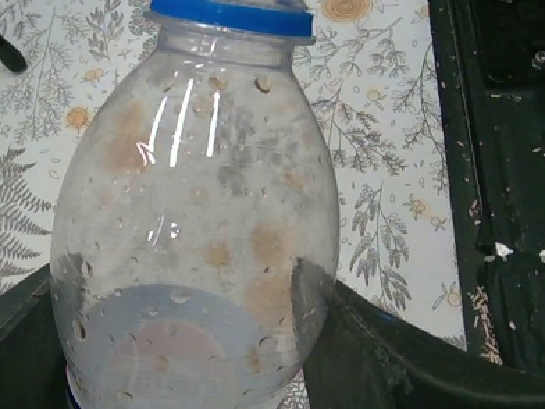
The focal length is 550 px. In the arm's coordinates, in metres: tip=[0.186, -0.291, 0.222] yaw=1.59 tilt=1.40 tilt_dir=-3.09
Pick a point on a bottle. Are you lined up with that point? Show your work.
Bottle: at (191, 214)
Where the gripper would land, going straight down: (188, 271)
Gap right in the picture ≈ 0.013 m
Gap up in the picture ≈ -0.014 m (measured parallel to the ground, though from here the point appears above the landing spot)
Picture right, in the arm's axes = (cos(yaw), sin(yaw)) = (cos(1.59), sin(1.59)) = (-0.019, 1.000)
Picture up, in the arm's axes = (-sin(yaw), cos(yaw)) = (-1.000, -0.019)
Move = gap right · picture right + gap up · picture up = 0.013 · (-0.019, 1.000) + (-0.014) · (-1.000, -0.019) = (0.014, 0.013) m
New position = tip + move = (0.186, -0.291) + (0.014, 0.013) = (0.200, -0.278) m
Length of the move = √(0.014² + 0.013²) = 0.019 m
Lined up (within 0.02 m)? 0.019 < 0.02, so yes
